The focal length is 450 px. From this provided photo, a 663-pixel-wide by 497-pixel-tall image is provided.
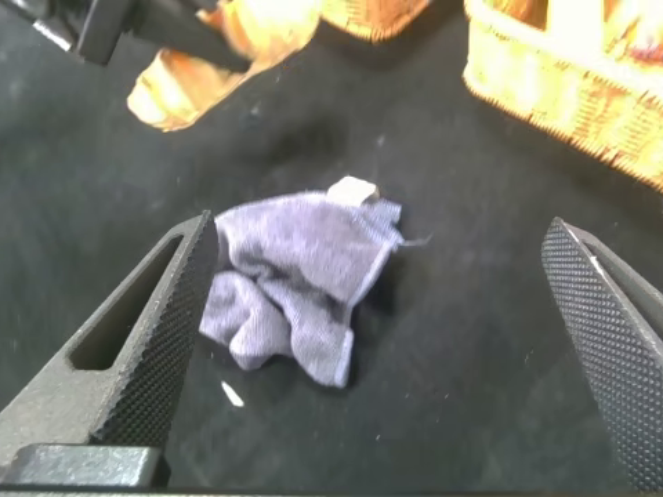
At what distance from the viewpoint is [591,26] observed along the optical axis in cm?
28.6

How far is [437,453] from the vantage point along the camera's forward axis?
0.24m

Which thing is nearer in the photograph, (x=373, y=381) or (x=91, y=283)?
(x=373, y=381)

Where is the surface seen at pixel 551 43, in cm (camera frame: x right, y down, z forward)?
(12.8, -11.9, 25.5)

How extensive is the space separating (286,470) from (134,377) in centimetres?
20.8

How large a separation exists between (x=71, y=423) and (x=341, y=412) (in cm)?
21.1

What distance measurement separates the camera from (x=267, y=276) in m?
0.28

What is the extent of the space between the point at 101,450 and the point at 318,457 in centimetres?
21.3

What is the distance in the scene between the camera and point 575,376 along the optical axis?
239 mm

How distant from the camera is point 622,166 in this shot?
0.915 feet

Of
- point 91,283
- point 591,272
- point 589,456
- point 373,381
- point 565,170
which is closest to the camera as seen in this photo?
point 591,272

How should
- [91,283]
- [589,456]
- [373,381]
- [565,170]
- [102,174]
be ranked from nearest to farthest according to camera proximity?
[589,456]
[373,381]
[565,170]
[91,283]
[102,174]

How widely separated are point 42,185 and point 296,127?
9.62 inches

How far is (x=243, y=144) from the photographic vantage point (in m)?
0.37

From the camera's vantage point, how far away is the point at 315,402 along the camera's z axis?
0.27 m

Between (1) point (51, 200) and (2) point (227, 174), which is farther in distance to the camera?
(1) point (51, 200)

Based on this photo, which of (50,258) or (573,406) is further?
(50,258)

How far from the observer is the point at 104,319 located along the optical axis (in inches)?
3.54

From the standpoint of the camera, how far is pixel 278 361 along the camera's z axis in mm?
288

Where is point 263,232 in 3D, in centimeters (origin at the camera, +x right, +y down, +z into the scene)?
(-3.9, -0.9, 26.1)

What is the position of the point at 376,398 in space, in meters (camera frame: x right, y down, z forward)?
(0.027, 0.088, 0.262)

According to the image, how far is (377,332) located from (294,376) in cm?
5.9

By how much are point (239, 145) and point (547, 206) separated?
241 millimetres
